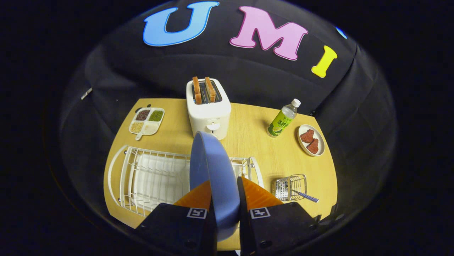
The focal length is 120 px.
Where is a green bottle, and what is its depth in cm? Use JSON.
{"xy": [286, 116], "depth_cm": 36.8}
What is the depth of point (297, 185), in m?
0.33
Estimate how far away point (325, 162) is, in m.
0.42
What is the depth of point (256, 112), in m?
0.55
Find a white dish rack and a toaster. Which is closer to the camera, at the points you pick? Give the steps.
White dish rack: pixel (153, 185), depth ~ 25.6 cm
Toaster: pixel (208, 111), depth ~ 28.6 cm
Compare the depths: 25.6 < 28.6
Closer to the camera: white dish rack
